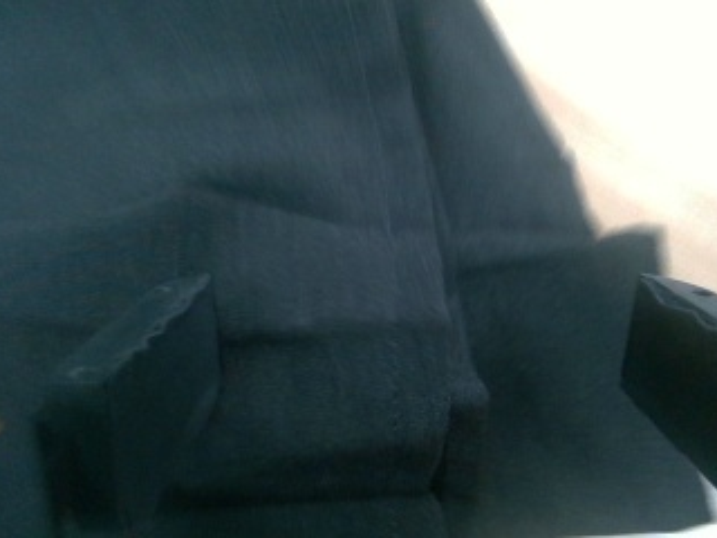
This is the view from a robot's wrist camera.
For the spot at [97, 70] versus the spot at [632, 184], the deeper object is the spot at [97, 70].
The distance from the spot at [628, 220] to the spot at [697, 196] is 1.0 inches.
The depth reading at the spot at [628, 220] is 6.4 inches.
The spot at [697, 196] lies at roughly 6.4 inches from the camera.
